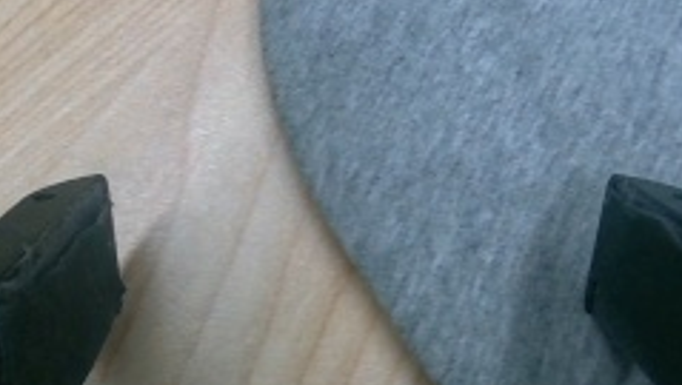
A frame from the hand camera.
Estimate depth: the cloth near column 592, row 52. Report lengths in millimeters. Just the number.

124

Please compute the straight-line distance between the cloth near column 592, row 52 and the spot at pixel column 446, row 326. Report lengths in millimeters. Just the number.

62

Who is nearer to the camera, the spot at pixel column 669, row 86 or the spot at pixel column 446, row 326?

spot at pixel column 446, row 326

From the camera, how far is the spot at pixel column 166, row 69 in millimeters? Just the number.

116

